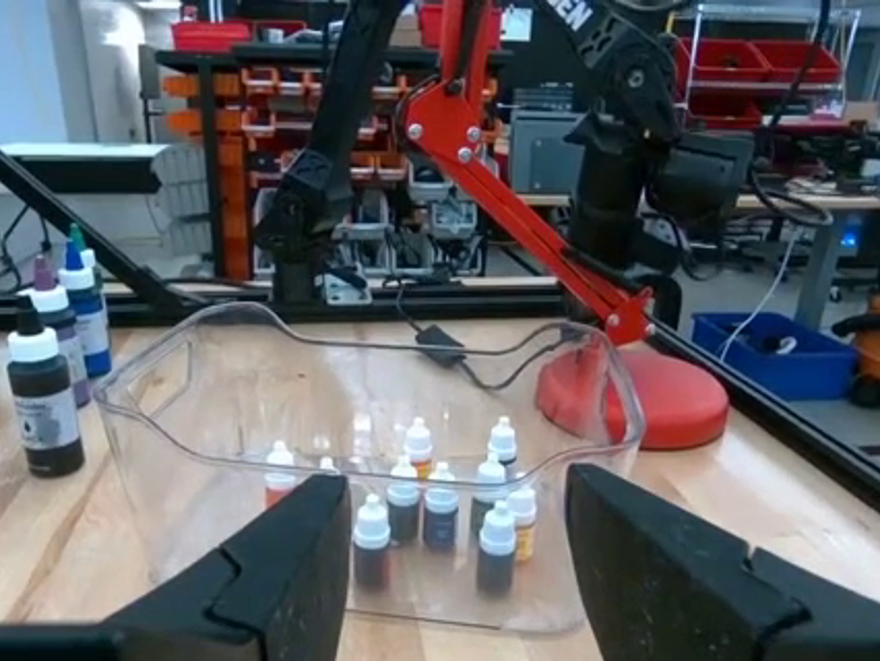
Stitching this image onto the right end of a panorama, would the bottle at (36, 368) sit nearer the stitch line than the far edge?
Yes
Facing the lens head-on, would the bottle at (36, 368) be off to your right or left?
Right
